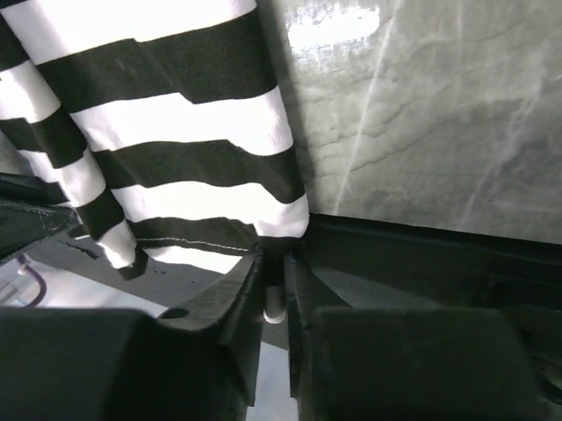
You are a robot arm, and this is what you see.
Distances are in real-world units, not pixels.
1. distance the spot at <479, 180> and the spot at <199, 132>
A rough figure will do.
9 centimeters or so.
2. From this vantage point, how far off is the spot at <396, 99>? A rough figure will do.
I'd say 9 centimeters.
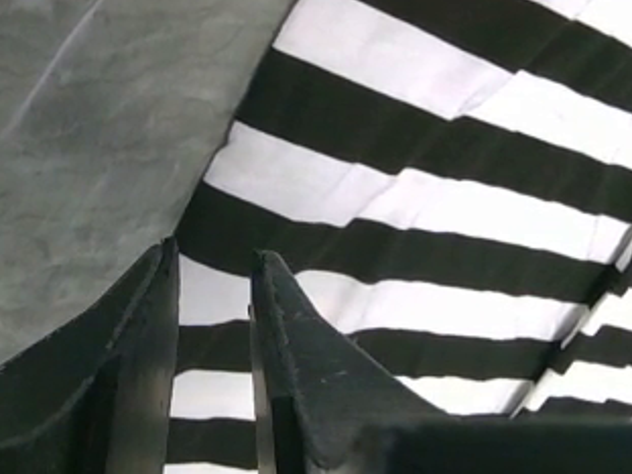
3. distance the spot at <181, 135> and the spot at <287, 60>
A rough figure will do.
3 centimeters or so.
4. From this vantage point, how far off is the spot at <342, 129>? A rough figure will do.
I'd say 21 centimeters.
